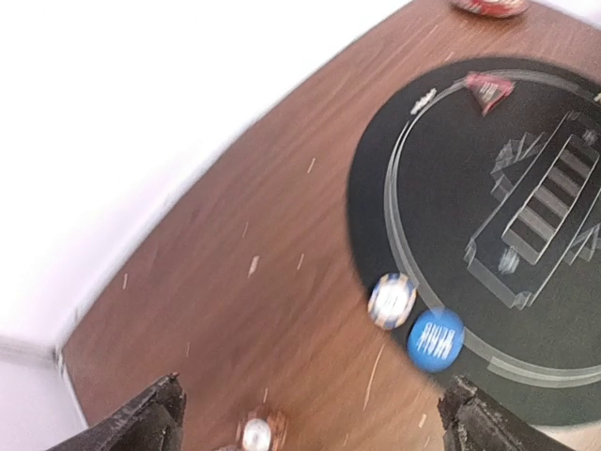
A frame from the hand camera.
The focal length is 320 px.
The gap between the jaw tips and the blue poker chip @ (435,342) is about 8.0 inches.
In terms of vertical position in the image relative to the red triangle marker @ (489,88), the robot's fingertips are further down.
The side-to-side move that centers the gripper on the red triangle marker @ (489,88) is 9.3 inches to the right.
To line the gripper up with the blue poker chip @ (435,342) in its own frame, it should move 4.3 inches to the right and 4.2 inches down.
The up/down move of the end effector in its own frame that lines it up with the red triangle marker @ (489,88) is 4.8 inches up.
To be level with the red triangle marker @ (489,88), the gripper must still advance 13.1 inches.
